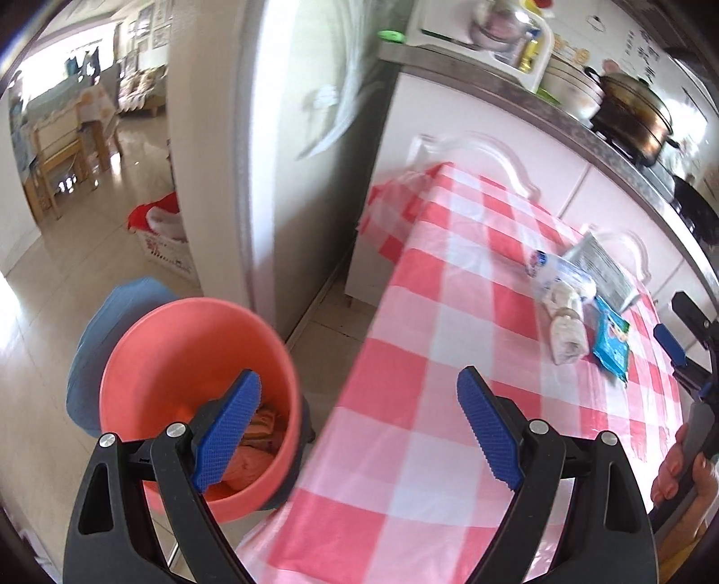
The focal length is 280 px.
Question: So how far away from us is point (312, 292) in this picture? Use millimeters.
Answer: 826 mm.

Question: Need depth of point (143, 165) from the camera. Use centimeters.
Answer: 141.0 cm.

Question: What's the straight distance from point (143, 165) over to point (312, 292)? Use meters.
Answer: 1.878 m.

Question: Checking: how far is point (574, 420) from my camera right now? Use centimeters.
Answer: 17.3 cm.

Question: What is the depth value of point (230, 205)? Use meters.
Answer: 0.312 m.

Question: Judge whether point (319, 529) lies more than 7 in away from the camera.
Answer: No.

